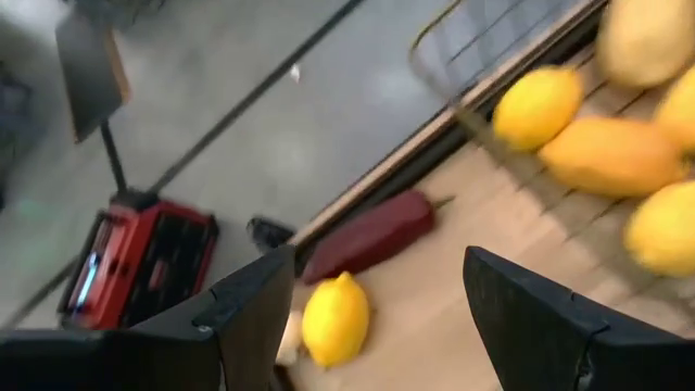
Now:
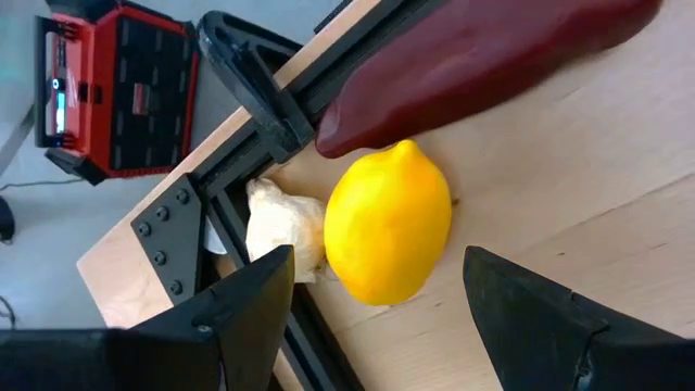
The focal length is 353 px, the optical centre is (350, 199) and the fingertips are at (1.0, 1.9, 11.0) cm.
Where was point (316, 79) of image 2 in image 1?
[305, 246]
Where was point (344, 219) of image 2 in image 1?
[313, 314]
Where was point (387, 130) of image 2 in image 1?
[336, 270]
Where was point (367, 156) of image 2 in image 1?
[326, 281]
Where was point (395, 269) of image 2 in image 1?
[339, 337]
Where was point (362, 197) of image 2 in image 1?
[321, 301]
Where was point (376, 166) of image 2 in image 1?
[329, 285]
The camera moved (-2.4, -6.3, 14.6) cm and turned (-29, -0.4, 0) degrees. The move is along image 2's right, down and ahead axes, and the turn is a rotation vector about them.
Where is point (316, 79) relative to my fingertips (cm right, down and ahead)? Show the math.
Same point in image 1: (305, 246)
Lens distortion: small, but the parallax is too slight for a reliable depth
Depth by eye ~ 15.9 cm
Right of the camera = (x - centre x) * depth / focal length = (316 - 350) * 15.9 / 353 = -1.5 cm
Down from the camera = (y - centre y) * depth / focal length = (79 - 199) * 15.9 / 353 = -5.4 cm
Offset = (right, down, depth) - fingertips = (-1.5, -5.4, 15.9) - (1.0, 1.9, 11.0) = (-2.5, -7.3, 4.9) cm
Between the fingers? no
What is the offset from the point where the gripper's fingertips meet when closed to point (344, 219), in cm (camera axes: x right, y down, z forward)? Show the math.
Same point in image 1: (313, 314)
Lens distortion: small
With the camera's turn undone = (313, 314) rotated by (29, 0.4, 0) degrees = (317, 131)
Disparity in y = 131 - 219 = -88 px
Pixels from centre = 131 - 199 = -68 px
Depth = (focal length * move down - pixels from centre * move ahead) / disparity = (353 * (-6.3) - (-68) * 14.6) / (-88) = (-2223.9 - (-992.8)) / (-88) = -1231.1 / (-88) = 14.0 cm
Right of the camera = (x - centre x) * depth / focal length = (344 - 350) * 14.0 / 353 = -0.2 cm
Down from the camera = (y - centre y) * depth / focal length = (219 - 199) * 14.0 / 353 = 0.8 cm
Offset = (right, down, depth) - fingertips = (-0.2, 0.8, 14.0) - (1.0, 1.9, 11.0) = (-1.2, -1.1, 3.0) cm
Between the fingers? no
